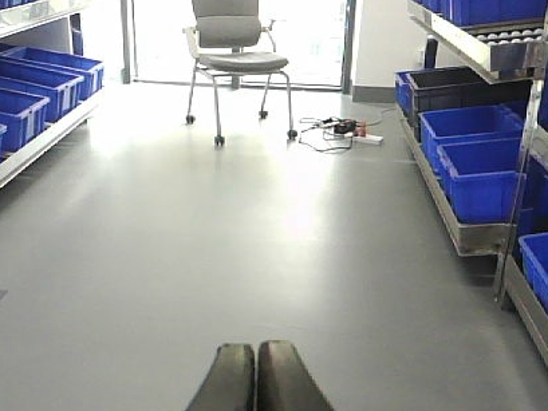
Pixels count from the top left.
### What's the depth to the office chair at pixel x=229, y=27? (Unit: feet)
13.1 ft

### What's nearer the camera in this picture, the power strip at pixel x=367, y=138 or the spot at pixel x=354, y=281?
the spot at pixel x=354, y=281

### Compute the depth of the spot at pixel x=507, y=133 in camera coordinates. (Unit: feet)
8.3 ft

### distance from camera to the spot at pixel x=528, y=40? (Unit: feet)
6.8 ft

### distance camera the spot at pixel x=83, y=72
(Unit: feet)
11.5 ft

